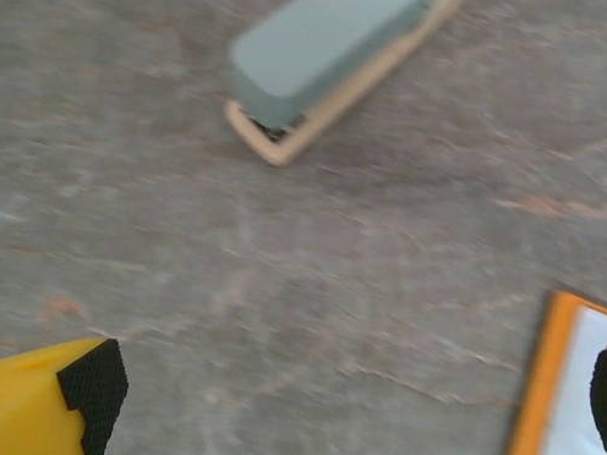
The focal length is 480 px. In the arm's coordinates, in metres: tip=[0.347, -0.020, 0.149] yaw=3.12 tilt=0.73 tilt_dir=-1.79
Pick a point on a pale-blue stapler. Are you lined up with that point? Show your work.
Pale-blue stapler: pixel (348, 27)
Where the gripper would land if lowered straight down: (314, 334)
Offset right in the picture ≈ 0.009 m
Offset up in the picture ≈ 0.125 m
Picture right, in the arm's axes = (cos(yaw), sin(yaw)) = (cos(3.12), sin(3.12)) = (-1.000, 0.022)
Picture up, in the arm's axes = (-sin(yaw), cos(yaw)) = (-0.022, -1.000)
Move = offset right × picture right + offset up × picture up = 0.009 × (-1.000, 0.022) + 0.125 × (-0.022, -1.000) = (-0.012, -0.125) m
Goal = tip + move = (0.347, -0.020) + (-0.012, -0.125) = (0.335, -0.145) m
Distance to move = √((-0.012)² + (-0.125)²) = 0.126 m
Lined up (within 0.02 m)? 0.126 ≥ 0.02, so no
